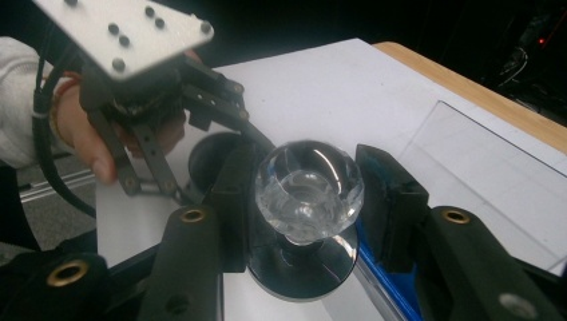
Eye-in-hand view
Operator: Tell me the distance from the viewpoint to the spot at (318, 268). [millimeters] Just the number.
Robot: 111
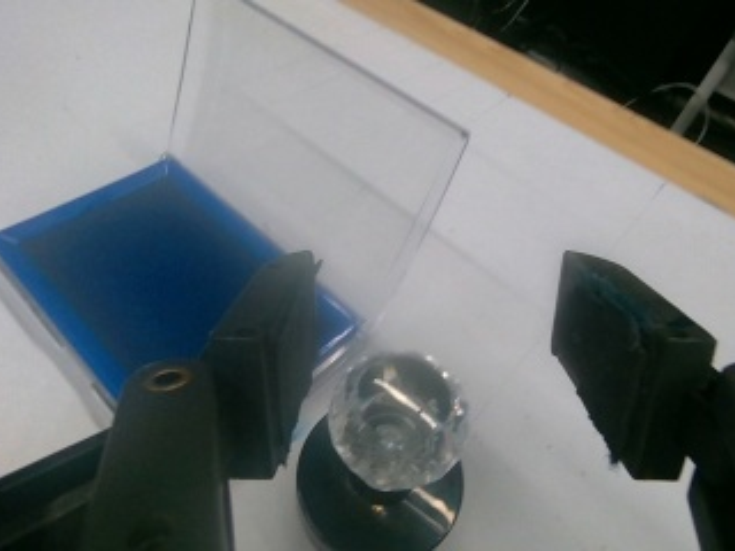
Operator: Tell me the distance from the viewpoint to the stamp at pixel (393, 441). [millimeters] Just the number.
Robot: 116
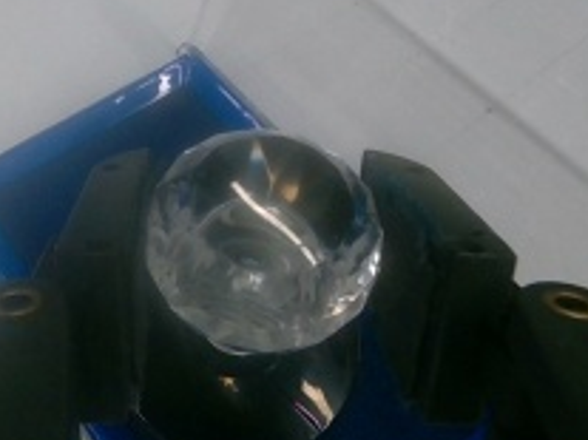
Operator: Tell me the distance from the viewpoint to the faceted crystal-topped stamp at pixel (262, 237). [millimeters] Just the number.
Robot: 91
